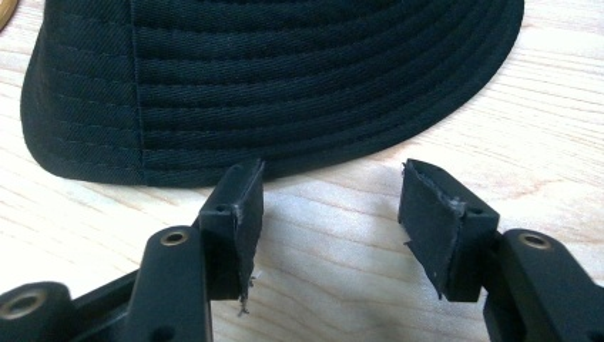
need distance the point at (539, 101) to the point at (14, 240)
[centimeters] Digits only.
21.3
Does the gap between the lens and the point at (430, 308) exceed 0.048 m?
Yes
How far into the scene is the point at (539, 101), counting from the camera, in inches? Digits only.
5.4
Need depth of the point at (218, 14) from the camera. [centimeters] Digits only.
9.6
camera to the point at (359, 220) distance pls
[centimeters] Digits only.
10.8
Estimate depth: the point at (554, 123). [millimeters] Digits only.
130
